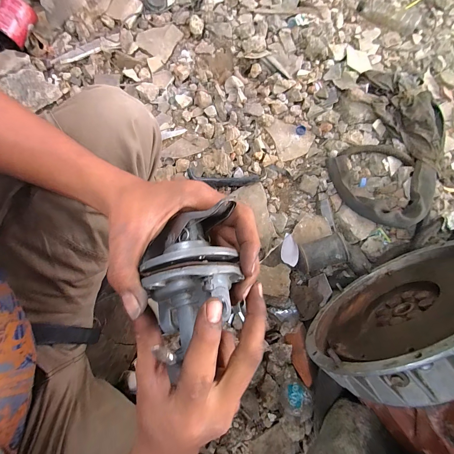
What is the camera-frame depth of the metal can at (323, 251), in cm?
68.7
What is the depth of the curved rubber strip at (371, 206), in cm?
74.5
